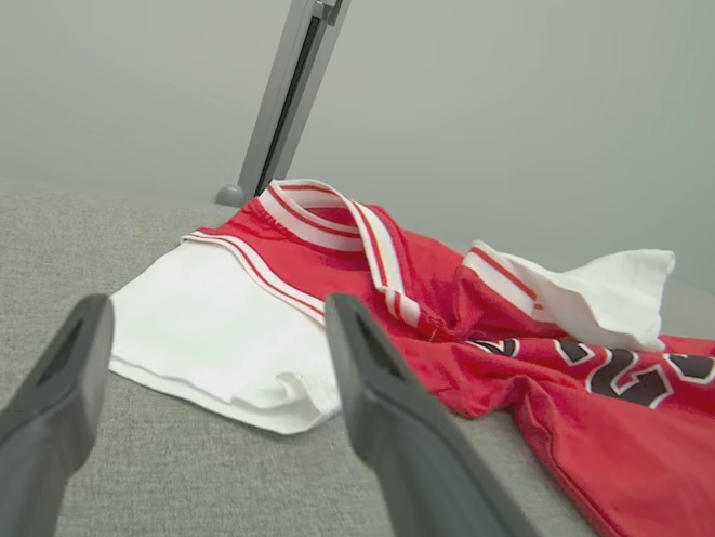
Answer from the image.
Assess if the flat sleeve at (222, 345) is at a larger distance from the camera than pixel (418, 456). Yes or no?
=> Yes.
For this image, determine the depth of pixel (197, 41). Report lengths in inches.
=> 23.4 inches.
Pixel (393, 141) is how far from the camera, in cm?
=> 76.6 centimetres.
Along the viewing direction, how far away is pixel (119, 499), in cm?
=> 16.4 centimetres.
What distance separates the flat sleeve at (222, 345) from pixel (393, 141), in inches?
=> 22.7 inches.
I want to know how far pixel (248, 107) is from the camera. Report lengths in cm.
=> 66.2 centimetres.
